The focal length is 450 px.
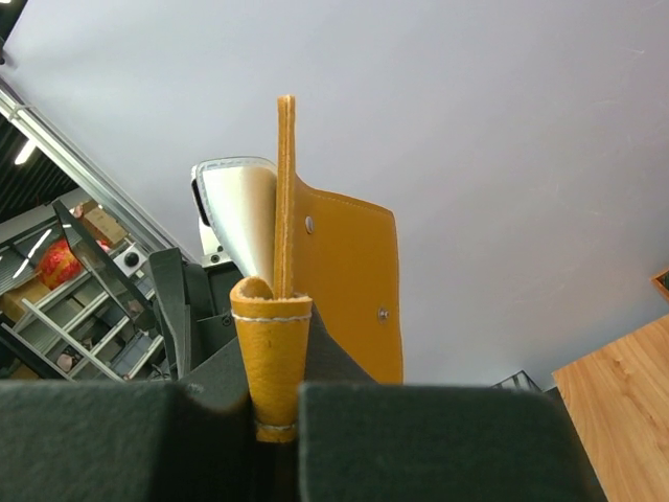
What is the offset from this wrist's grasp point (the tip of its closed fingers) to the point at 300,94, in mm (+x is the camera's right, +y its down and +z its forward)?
(-33, -234, 467)

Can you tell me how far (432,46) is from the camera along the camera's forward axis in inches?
22.50

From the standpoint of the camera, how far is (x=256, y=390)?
7.6cm

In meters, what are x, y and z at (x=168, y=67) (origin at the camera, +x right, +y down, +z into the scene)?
(-0.235, -0.260, 0.621)

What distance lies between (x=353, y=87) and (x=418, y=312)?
0.361 m

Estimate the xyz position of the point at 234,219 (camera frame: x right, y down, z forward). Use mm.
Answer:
(-25, -8, 110)

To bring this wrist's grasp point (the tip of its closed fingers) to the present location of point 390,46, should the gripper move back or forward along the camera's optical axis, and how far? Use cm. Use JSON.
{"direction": "forward", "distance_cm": 42.8}

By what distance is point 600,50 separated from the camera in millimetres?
552

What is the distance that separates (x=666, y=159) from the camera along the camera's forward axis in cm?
59.3

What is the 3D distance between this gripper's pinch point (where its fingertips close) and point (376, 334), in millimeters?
54

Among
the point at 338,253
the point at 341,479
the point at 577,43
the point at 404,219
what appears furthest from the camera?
the point at 404,219

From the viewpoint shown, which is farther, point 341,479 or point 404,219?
point 404,219

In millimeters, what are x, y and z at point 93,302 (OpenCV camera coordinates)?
(-2238, 481, 4042)

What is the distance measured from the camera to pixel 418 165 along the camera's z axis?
636 mm

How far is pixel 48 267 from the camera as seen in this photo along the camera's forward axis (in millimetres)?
3909

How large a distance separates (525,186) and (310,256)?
547mm

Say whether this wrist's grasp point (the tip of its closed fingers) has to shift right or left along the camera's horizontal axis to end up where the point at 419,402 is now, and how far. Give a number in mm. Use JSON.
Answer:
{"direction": "right", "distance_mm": 20}

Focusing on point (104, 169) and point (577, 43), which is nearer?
point (577, 43)

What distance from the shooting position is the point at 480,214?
65.5 cm

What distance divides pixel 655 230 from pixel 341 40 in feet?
1.629

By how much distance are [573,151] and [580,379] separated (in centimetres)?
32.4

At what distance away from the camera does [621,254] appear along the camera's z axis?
2.136ft

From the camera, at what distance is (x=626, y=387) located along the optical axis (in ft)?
1.978

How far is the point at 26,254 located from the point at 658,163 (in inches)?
185.24

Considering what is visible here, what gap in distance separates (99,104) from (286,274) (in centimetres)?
68.8

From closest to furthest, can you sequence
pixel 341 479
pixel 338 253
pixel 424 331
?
pixel 341 479 → pixel 338 253 → pixel 424 331

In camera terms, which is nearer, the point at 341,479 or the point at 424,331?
the point at 341,479
